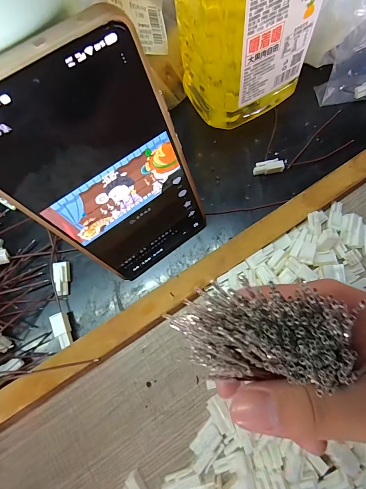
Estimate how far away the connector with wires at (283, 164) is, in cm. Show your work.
Opposite edges: (254, 167), (341, 111)
Real size ~ 9.1 cm
Size in the image = sqrt((341 - 254)**2 + (167 - 111)**2) = 103 px
Focal length ~ 310 px
Depth = focal length * real size / size in the image = 310 * 9.1 / 103 = 27.4 cm
